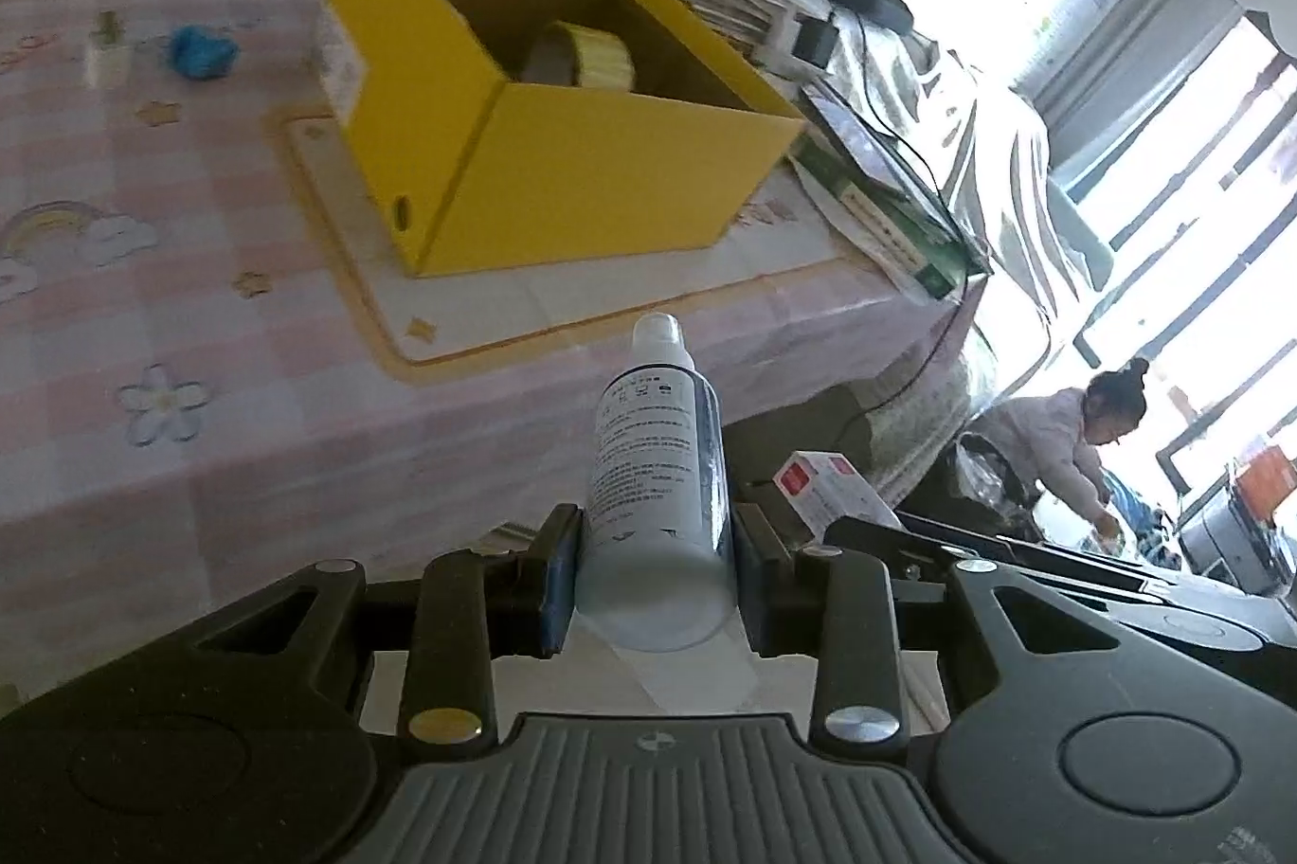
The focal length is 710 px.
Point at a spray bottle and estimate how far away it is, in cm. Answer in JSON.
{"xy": [657, 481], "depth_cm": 13.6}
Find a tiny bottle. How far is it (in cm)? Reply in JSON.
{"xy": [108, 50], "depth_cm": 28.4}
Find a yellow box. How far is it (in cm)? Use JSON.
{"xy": [528, 121], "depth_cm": 29.4}
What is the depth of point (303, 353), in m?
0.28
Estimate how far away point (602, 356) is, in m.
0.38
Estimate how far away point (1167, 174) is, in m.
3.15
